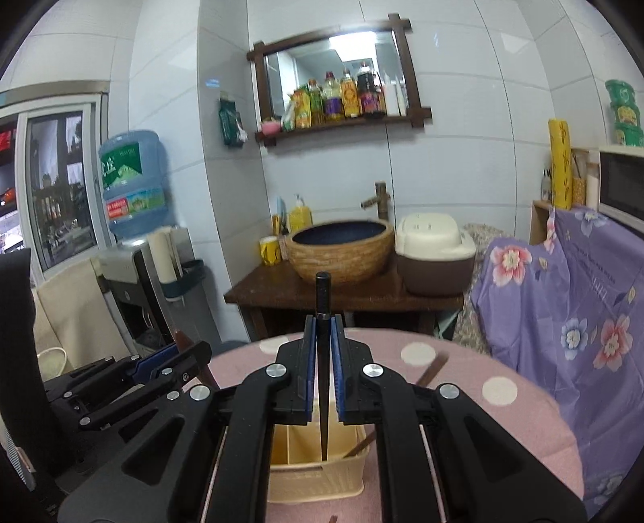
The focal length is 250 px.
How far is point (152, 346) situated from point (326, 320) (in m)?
1.002

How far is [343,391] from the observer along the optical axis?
7.1 centimetres

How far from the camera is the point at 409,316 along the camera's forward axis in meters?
0.734

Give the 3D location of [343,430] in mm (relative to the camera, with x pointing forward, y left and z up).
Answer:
(216, -21, -182)

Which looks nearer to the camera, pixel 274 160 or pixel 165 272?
pixel 165 272

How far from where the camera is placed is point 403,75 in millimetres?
759

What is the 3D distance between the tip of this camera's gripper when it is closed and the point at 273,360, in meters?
0.410

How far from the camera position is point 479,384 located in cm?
32.5

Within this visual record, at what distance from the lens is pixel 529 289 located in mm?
489

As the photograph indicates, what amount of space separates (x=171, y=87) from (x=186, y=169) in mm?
371

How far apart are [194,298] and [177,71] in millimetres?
917

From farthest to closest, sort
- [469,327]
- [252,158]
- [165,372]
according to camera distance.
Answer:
[252,158], [469,327], [165,372]

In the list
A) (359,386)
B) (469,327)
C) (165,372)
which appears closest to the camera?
(359,386)

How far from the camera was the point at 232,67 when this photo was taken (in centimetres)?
78.9

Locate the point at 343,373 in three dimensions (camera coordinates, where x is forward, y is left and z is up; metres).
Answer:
(0.077, -0.007, -0.038)

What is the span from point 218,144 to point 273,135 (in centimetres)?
25.6

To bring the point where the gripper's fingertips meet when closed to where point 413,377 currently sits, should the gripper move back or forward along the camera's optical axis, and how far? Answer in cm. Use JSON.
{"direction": "forward", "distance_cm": 25.7}

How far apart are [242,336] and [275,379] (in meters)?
1.004

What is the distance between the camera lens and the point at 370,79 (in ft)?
2.438

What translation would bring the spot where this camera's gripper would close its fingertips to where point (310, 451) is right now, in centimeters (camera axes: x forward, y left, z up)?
(10.0, 1.6, -19.3)

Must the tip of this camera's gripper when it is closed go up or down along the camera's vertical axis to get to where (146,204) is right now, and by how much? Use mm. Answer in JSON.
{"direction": "up", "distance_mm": 223}

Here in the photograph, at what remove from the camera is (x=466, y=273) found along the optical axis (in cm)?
57.1

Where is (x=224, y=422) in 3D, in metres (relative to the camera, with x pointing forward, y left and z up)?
(0.062, 0.032, -0.052)

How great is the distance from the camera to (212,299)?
3.099ft

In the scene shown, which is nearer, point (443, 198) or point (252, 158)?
point (443, 198)

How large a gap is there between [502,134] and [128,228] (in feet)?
4.944

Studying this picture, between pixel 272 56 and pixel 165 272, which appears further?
pixel 272 56
